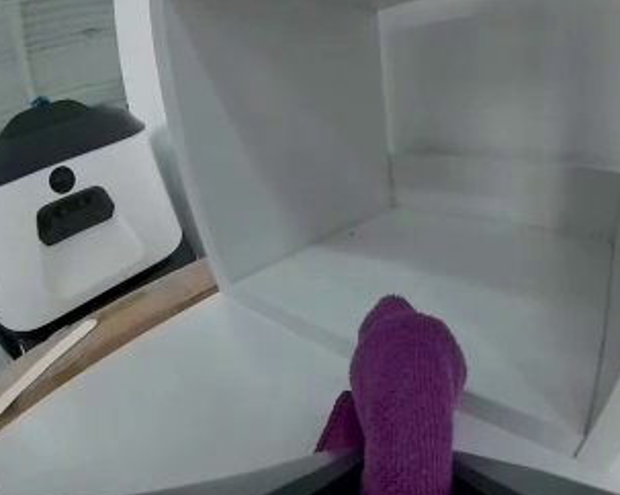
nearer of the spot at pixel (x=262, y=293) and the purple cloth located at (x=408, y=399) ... the purple cloth located at (x=408, y=399)
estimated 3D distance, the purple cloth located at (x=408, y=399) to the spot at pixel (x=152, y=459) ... 13.8 cm
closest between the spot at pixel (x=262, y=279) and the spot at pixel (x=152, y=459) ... the spot at pixel (x=152, y=459)
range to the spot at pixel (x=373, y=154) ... 34.0 cm
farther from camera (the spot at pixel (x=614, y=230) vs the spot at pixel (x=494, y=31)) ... the spot at pixel (x=494, y=31)
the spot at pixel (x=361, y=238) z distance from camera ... 29.9 cm
